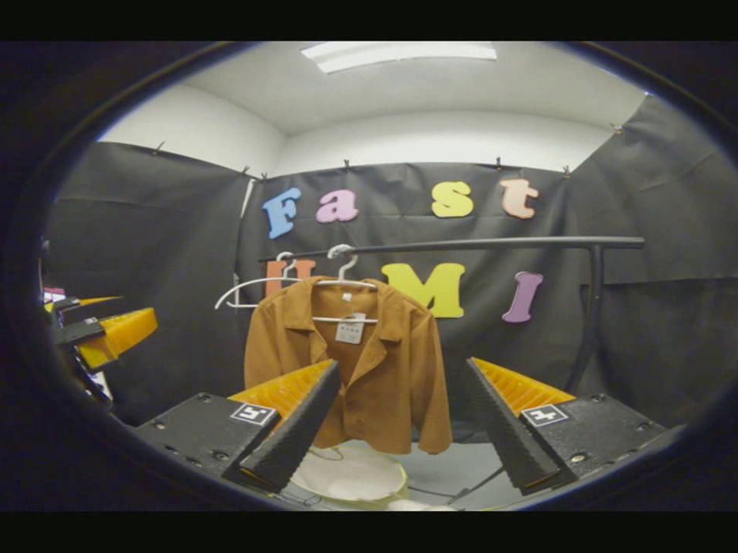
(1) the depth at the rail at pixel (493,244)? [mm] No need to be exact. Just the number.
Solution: 265
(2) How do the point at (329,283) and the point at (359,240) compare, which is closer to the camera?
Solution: point at (329,283)
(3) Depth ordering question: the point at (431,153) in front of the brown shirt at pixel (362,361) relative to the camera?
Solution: No.
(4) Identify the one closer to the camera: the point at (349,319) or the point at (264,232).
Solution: point at (349,319)
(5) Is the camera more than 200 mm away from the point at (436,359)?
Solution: Yes.
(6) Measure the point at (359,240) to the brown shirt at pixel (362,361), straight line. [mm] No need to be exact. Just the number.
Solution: 712
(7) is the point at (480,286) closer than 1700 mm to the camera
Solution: Yes.
